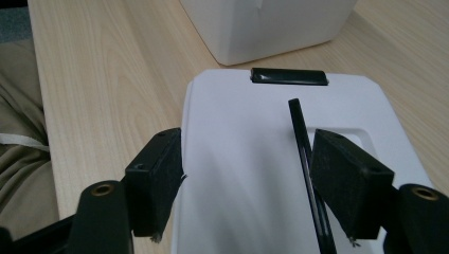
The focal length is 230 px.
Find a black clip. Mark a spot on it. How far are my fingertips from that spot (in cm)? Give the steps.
Where the fingertips would meet: at (242, 140), depth ≈ 11.2 cm
Black clip: at (288, 76), depth ≈ 19.9 cm
Forward = object depth − fingertip depth = 19.9 − 11.2 = 8.7 cm
Right of the fingertips ≈ 4.7 cm
Down from the fingertips ≈ -5.0 cm
Straight-line distance = √(forward² + right² + down²) = √(8.7² + 4.7² + (-5.0)²) = 11.1 cm
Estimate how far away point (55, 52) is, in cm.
23.6
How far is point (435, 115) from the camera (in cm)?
23.7
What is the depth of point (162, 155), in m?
0.078
